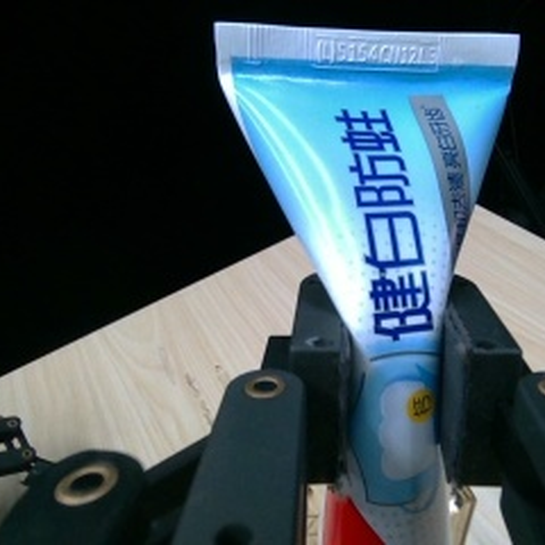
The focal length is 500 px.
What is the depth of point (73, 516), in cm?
5.2
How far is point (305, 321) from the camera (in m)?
0.084
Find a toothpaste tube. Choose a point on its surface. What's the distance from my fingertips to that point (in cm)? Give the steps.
Where the fingertips would meet: at (374, 301), depth ≈ 11.2 cm
Toothpaste tube: at (366, 107), depth ≈ 9.3 cm
Ahead = object depth − fingertip depth = 9.3 − 11.2 = -1.9 cm
Right of the fingertips ≈ -0.3 cm
Down from the fingertips ≈ -3.7 cm
Straight-line distance = √(ahead² + right² + down²) = √((-1.9)² + (-0.3)² + (-3.7)²) = 4.2 cm
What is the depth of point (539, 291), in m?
0.411
